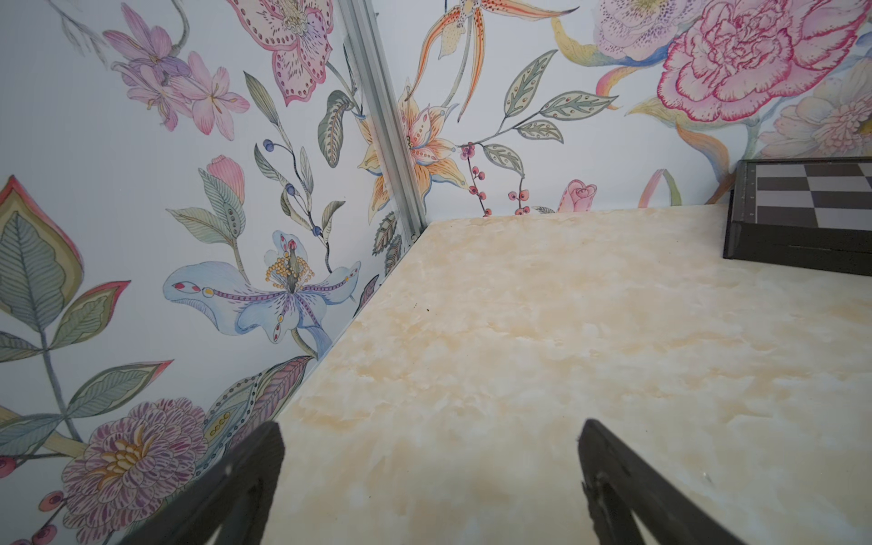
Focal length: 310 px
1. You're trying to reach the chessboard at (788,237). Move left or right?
right
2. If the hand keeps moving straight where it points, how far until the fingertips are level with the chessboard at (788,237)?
18.3 cm
